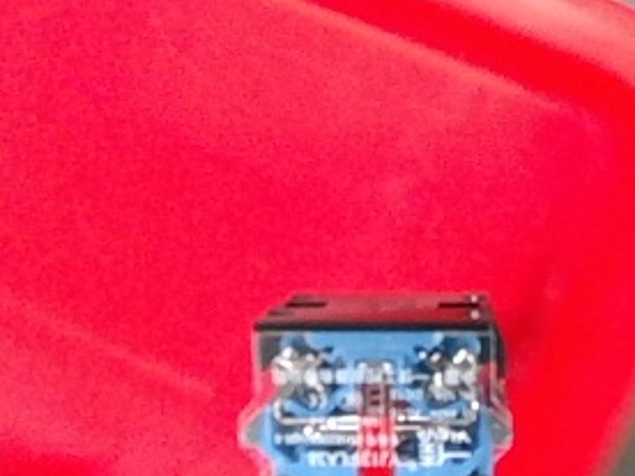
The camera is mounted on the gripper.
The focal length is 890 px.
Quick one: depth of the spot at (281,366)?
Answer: 134 millimeters.
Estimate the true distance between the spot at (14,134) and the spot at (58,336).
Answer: 56 millimeters.
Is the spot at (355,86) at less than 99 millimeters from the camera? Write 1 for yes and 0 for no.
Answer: 0
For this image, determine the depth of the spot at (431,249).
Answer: 227 millimeters.
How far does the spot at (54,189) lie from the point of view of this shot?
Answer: 251 millimeters.
